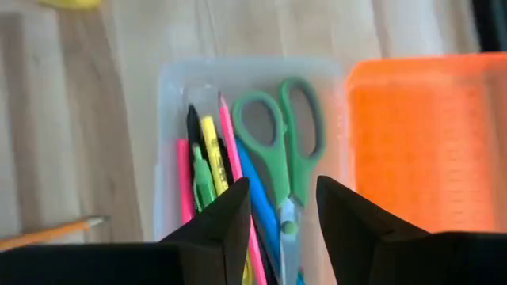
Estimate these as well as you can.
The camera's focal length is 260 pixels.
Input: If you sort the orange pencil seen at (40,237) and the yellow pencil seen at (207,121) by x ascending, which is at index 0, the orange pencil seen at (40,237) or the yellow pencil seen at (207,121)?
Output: the orange pencil
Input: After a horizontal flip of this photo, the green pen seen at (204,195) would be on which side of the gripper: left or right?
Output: right
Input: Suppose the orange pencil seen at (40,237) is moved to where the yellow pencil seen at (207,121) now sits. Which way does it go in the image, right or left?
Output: right
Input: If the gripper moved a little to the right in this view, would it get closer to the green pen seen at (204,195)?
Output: no
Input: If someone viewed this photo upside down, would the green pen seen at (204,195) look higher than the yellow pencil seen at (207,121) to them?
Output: yes
